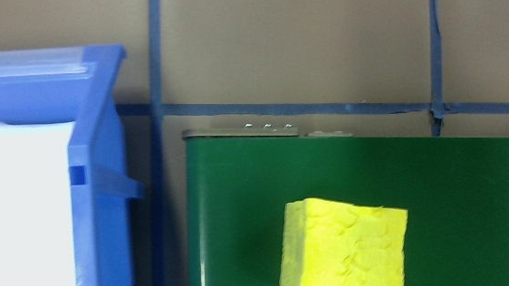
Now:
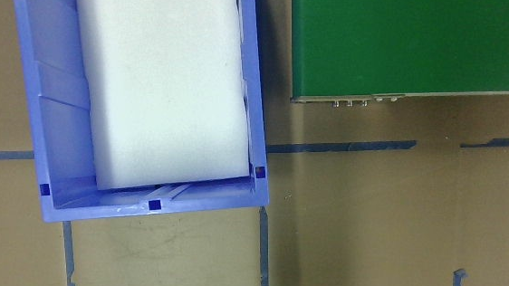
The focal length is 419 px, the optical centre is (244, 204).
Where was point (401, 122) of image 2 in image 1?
out of view
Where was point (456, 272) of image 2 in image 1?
out of view
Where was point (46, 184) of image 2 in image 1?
out of view
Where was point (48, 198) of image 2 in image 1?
out of view
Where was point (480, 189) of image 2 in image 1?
out of view
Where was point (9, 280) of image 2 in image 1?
out of view
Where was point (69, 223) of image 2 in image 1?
out of view
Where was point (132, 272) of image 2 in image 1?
out of view
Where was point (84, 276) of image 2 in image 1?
out of view
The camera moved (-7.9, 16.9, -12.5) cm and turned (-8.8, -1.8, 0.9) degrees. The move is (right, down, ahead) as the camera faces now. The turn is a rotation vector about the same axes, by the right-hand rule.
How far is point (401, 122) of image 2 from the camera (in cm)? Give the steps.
Match in image 1: out of view, so can't triangulate
Depth by eye ≈ 49.9 cm
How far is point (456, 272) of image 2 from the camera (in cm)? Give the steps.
Match in image 1: out of view, so can't triangulate
Depth by eye ≈ 52.6 cm
